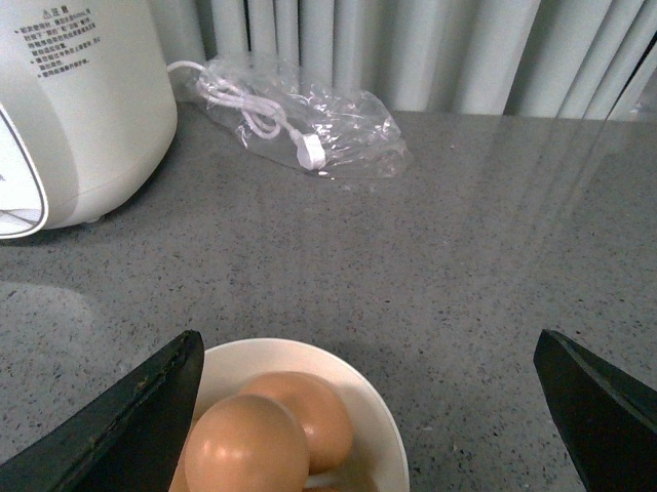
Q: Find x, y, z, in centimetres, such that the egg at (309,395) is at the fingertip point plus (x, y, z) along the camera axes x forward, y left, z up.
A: (8.1, 1.7, -4.2)
